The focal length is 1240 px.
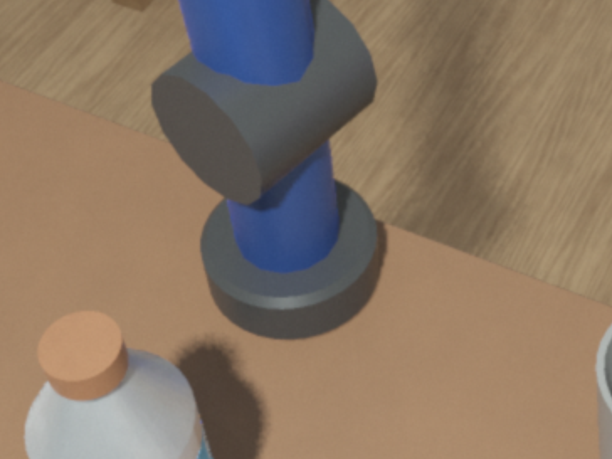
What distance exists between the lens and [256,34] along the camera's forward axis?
0.508 metres

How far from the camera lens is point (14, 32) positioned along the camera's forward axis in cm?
202.8

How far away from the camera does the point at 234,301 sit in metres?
0.627

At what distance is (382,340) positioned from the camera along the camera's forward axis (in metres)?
0.636

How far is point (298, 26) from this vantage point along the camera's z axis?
1.706ft

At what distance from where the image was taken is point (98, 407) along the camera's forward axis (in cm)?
45.1

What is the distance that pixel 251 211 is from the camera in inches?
23.35
